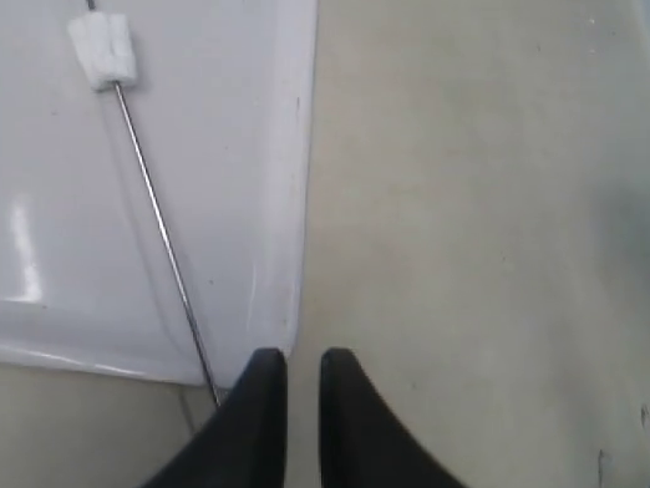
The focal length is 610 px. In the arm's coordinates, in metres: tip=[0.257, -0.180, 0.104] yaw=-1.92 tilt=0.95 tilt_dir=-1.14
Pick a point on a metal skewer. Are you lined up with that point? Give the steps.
Metal skewer: at (199, 346)
Spot straight below the gripper: (55, 388)
Offset right in the image ≈ 0.051 m
Offset up in the image ≈ 0.015 m
Image right, in the arm's axes = (cos(yaw), sin(yaw)) = (cos(-1.92), sin(-1.92)) = (-0.342, -0.940)
Image up, in the arm's axes = (-sin(yaw), cos(yaw)) = (0.940, -0.342)
Move = offset right × image right + offset up × image up = 0.051 × (-0.342, -0.940) + 0.015 × (0.940, -0.342) = (-0.003, -0.053) m
Target = tip + move = (0.257, -0.180) + (-0.003, -0.053) = (0.254, -0.233) m
Distance to move = √((-0.003)² + (-0.053)²) = 0.053 m
Lined up (within 0.02 m)? 0.053 ≥ 0.02, so no
